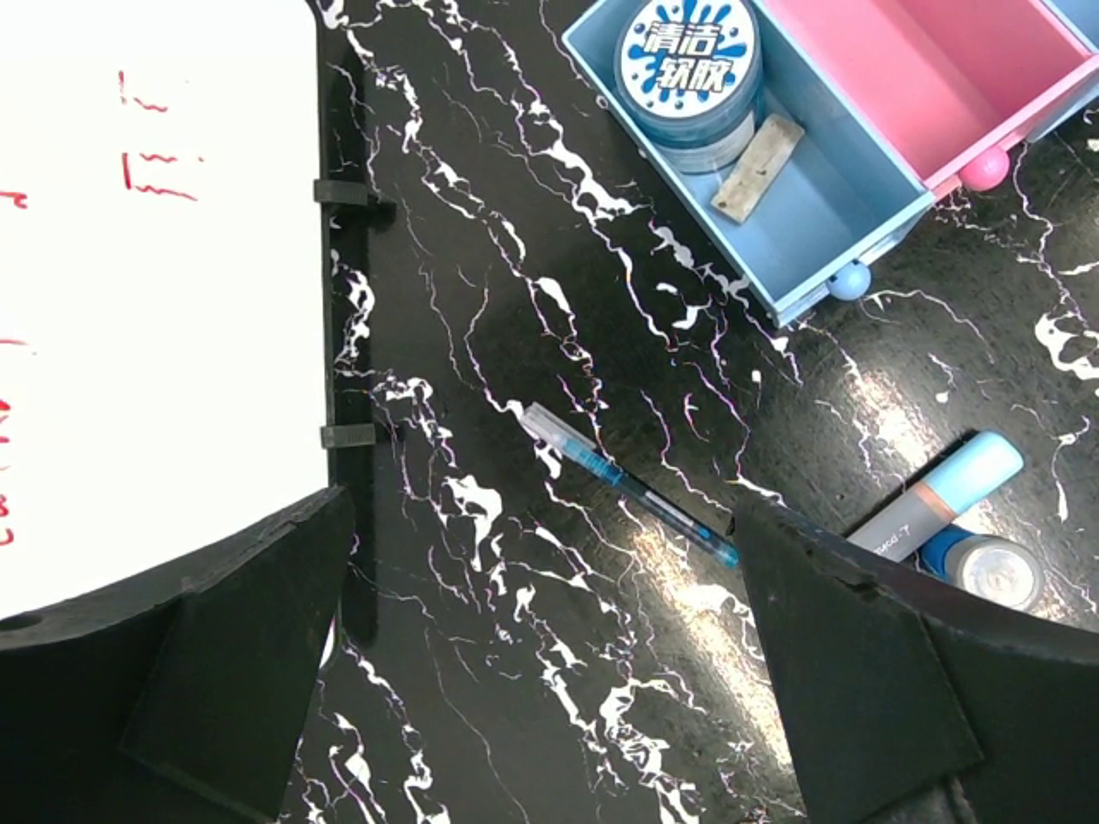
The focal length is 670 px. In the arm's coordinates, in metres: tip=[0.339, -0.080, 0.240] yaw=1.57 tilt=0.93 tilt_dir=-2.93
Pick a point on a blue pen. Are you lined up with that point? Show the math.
Blue pen: at (627, 486)
Where the gripper would land if lowered straight down: (658, 467)
Gap right in the picture ≈ -0.016 m
Gap up in the picture ≈ -0.010 m
Picture right, in the arm's axes = (cos(yaw), sin(yaw)) = (cos(1.57), sin(1.57)) = (0.001, 1.000)
Picture up, in the arm's axes = (-sin(yaw), cos(yaw)) = (-1.000, 0.001)
Move = gap right × picture right + gap up × picture up = -0.016 × (0.001, 1.000) + (-0.010) × (-1.000, 0.001) = (0.010, -0.016) m
New position = tip + move = (0.339, -0.080) + (0.010, -0.016) = (0.349, -0.096) m
Length of the move = √(0.010² + (-0.016)²) = 0.019 m
Lined up (within 0.02 m)? 0.019 < 0.02, so yes
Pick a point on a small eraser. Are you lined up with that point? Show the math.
Small eraser: at (759, 167)
Where the gripper would land if lowered straight down: (658, 467)
Gap right in the picture ≈ 0.054 m
Gap up in the picture ≈ 0.155 m
Picture right, in the arm's axes = (cos(yaw), sin(yaw)) = (cos(1.57), sin(1.57)) = (0.001, 1.000)
Picture up, in the arm's axes = (-sin(yaw), cos(yaw)) = (-1.000, 0.001)
Move = gap right × picture right + gap up × picture up = 0.054 × (0.001, 1.000) + 0.155 × (-1.000, 0.001) = (-0.155, 0.054) m
New position = tip + move = (0.339, -0.080) + (-0.155, 0.054) = (0.184, -0.026) m
Length of the move = √((-0.155)² + 0.054²) = 0.164 m
Lined up (within 0.02 m)? 0.164 ≥ 0.02, so no
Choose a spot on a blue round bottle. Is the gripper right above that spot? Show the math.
Blue round bottle: at (692, 76)
Where the gripper would land if lowered straight down: (658, 467)
Gap right in the picture ≈ 0.023 m
Gap up in the picture ≈ 0.176 m
Picture right, in the arm's axes = (cos(yaw), sin(yaw)) = (cos(1.57), sin(1.57)) = (0.001, 1.000)
Picture up, in the arm's axes = (-sin(yaw), cos(yaw)) = (-1.000, 0.001)
Move = gap right × picture right + gap up × picture up = 0.023 × (0.001, 1.000) + 0.176 × (-1.000, 0.001) = (-0.176, 0.023) m
New position = tip + move = (0.339, -0.080) + (-0.176, 0.023) = (0.163, -0.057) m
Length of the move = √((-0.176)² + 0.023²) = 0.177 m
Lined up (within 0.02 m)? 0.177 ≥ 0.02, so no
